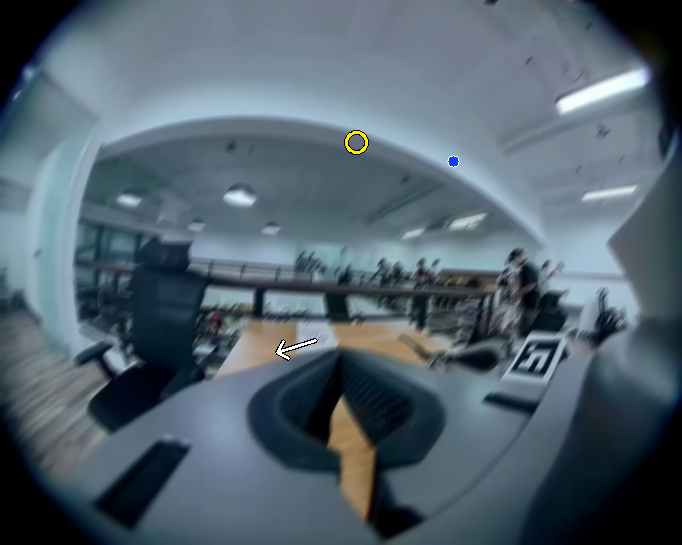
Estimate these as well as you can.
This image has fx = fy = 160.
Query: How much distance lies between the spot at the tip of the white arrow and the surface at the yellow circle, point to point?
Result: 1.71 m
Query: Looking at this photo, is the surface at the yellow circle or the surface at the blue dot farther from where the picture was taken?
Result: the surface at the blue dot
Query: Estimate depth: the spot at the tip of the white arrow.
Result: 0.55 m
